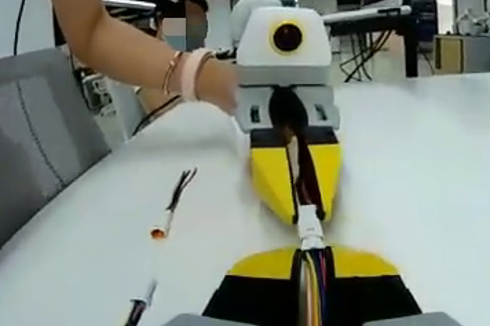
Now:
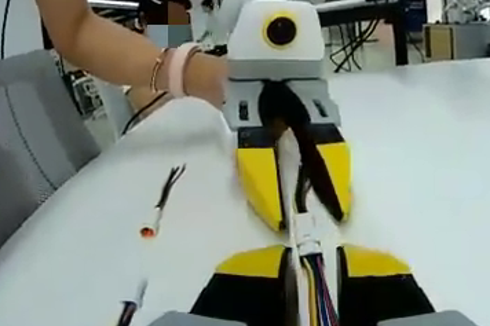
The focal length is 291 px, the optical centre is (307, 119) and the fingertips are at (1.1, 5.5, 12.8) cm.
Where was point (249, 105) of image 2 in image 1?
[260, 109]
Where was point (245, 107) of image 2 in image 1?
[256, 111]
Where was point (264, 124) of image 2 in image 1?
[275, 126]
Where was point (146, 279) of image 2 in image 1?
[155, 279]
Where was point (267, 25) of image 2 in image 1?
[274, 31]
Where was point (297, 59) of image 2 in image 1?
[303, 65]
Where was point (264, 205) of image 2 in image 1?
[278, 202]
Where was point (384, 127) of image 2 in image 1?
[390, 135]
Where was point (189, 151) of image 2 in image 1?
[200, 155]
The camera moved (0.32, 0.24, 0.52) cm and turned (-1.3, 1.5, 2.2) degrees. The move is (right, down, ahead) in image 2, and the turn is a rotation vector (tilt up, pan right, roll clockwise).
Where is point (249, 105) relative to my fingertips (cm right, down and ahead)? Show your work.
Match in image 1: (260, 109)
Lens distortion: small
With the camera's turn undone = (260, 109) rotated by (1.3, -1.5, -2.2) degrees = (252, 104)
Parallax in x = 252 − 249 = 3 px, too small to triangulate
Estimated depth ≈ 20.9 cm
Right of the camera = (x − centre x) × depth / focal length = (249 − 307) × 20.9 / 291 = -4.2 cm
Down from the camera = (y − centre y) × depth / focal length = (105 − 119) × 20.9 / 291 = -1.0 cm
Offset = (right, down, depth) − fingertips = (-4.2, -1.0, 20.9) − (1.1, 5.5, 12.8) = (-5.3, -6.5, 8.1) cm
Between the fingers? no
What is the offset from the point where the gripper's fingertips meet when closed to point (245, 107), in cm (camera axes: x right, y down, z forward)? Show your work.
Match in image 1: (256, 111)
Lens distortion: small
With the camera's turn undone = (256, 111) rotated by (1.3, -1.5, -2.2) degrees = (248, 106)
Parallax in x = 248 − 245 = 3 px, too small to triangulate
Estimated depth ≈ 20.9 cm
Right of the camera = (x − centre x) × depth / focal length = (245 − 307) × 20.9 / 291 = -4.5 cm
Down from the camera = (y − centre y) × depth / focal length = (107 − 119) × 20.9 / 291 = -0.9 cm
Offset = (right, down, depth) − fingertips = (-4.5, -0.9, 20.9) − (1.1, 5.5, 12.8) = (-5.6, -6.4, 8.1) cm
Between the fingers? no
